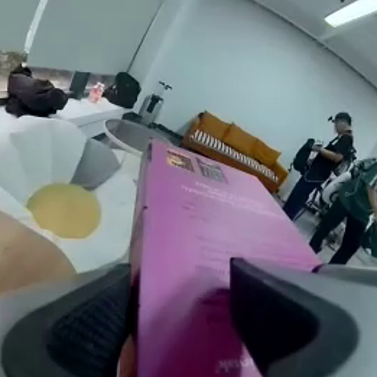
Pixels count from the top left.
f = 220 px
The point at (255, 24) or the book at pixel (210, 251), which one's closer?

the book at pixel (210, 251)

Which is closer: the point at (154, 213), the point at (58, 157)?

the point at (154, 213)

Work out how far the book at pixel (210, 251) is from the point at (58, 157). Measure in millimetres. A rough figure will do.

1169 millimetres

